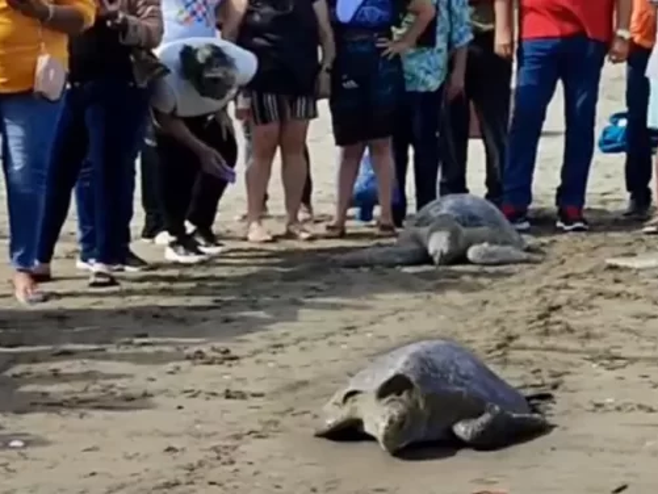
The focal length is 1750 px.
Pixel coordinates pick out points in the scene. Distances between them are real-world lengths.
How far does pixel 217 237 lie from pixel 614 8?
2597mm

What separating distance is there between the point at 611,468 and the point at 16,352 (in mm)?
2611

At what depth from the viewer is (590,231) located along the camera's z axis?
10007 millimetres

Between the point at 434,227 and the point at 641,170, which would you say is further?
the point at 641,170

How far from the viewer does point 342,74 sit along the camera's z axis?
955cm

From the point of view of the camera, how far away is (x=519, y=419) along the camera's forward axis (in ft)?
16.5

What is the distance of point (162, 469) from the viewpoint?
4.76 m

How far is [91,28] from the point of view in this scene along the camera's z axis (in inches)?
307

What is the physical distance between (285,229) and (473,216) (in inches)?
60.8

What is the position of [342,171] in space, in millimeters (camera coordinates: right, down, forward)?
(73, -421, 9742)

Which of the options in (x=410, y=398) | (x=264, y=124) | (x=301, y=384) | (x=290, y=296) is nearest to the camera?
(x=410, y=398)

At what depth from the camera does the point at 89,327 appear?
6937mm

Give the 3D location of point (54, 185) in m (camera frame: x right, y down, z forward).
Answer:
(-1.28, -0.29, 8.18)

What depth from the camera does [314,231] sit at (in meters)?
9.98

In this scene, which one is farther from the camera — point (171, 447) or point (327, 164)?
point (327, 164)

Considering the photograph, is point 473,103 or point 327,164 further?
point 327,164

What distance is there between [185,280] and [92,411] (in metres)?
2.80

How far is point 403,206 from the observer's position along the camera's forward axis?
34.2 feet

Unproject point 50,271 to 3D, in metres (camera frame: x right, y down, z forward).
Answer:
(-1.34, 0.12, 8.41)

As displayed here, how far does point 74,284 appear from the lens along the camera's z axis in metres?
8.12

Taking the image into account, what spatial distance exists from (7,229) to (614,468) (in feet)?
21.8

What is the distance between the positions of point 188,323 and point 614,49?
13.0 feet

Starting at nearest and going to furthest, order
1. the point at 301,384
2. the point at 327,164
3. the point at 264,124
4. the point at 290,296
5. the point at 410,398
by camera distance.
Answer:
the point at 410,398, the point at 301,384, the point at 290,296, the point at 264,124, the point at 327,164
